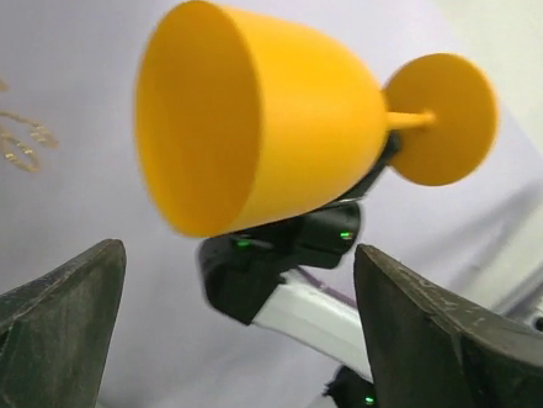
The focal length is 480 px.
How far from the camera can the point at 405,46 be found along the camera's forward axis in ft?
2.61

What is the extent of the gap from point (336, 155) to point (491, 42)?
0.82 meters

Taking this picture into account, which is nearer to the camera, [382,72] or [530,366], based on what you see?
[530,366]

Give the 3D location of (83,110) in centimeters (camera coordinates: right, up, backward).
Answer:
(-29.7, 14.8, -73.9)

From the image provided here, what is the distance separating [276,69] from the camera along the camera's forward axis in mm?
150

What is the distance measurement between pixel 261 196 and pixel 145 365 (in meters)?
0.76

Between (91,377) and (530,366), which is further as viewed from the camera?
(91,377)

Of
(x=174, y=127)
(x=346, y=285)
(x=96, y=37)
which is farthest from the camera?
(x=346, y=285)

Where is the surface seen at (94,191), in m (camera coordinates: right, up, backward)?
(-0.288, 0.020, -0.765)

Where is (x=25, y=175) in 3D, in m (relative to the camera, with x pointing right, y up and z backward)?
(-0.396, 0.046, -0.749)

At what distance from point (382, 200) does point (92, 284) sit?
795 mm

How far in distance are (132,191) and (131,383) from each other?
0.34 metres

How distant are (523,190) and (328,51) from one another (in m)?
0.88

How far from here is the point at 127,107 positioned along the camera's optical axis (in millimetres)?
746

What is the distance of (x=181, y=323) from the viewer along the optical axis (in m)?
0.83

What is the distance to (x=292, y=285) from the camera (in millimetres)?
459

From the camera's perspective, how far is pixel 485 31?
85.9 cm

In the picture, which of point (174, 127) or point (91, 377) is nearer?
point (91, 377)

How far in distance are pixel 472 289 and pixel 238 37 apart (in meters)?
0.92

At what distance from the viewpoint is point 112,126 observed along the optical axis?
74.9cm

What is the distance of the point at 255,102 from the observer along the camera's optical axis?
149 mm

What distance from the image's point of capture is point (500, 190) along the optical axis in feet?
3.02

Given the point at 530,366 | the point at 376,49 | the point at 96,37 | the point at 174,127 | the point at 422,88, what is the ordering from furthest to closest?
the point at 376,49 → the point at 96,37 → the point at 422,88 → the point at 174,127 → the point at 530,366
